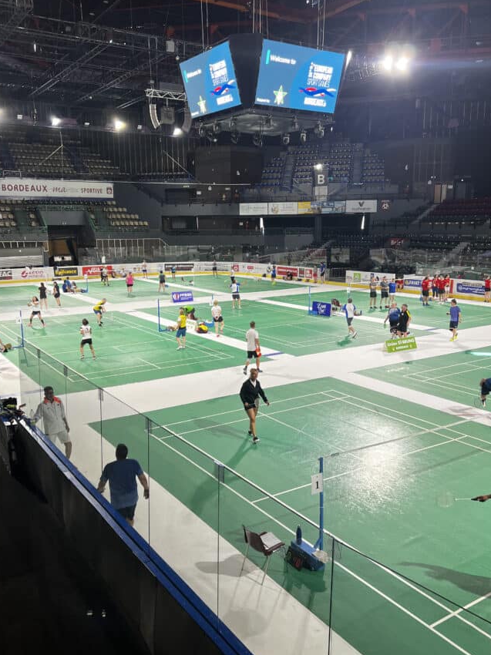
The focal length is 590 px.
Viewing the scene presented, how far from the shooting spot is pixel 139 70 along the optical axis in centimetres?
4315

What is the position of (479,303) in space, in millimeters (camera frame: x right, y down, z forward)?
(14099, -1460, 35774)

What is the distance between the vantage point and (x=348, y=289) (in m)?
42.6

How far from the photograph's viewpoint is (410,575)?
7.87 metres

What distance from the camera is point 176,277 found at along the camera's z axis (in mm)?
53691

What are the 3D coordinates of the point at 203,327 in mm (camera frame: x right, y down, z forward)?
(-1864, -12, 26128)

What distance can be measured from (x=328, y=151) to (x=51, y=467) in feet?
189

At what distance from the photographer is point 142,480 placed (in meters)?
7.66

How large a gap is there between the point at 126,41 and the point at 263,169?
27.9 metres

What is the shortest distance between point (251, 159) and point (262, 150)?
2313 mm

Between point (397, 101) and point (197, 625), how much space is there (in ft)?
196

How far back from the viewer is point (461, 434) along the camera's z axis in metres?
13.5

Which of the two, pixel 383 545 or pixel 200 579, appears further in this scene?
pixel 383 545

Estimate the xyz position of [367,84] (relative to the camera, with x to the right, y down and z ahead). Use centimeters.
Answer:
(1184, -2362, 5816)

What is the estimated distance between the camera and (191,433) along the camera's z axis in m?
13.5

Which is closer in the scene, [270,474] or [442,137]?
[270,474]

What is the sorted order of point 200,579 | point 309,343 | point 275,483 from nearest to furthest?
1. point 200,579
2. point 275,483
3. point 309,343

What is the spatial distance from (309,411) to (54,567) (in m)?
8.42

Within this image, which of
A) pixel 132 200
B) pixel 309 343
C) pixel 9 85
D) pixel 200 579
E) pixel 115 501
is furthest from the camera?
pixel 132 200

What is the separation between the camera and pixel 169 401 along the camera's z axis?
16126 mm

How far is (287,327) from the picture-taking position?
91.7 ft

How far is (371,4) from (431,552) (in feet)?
146
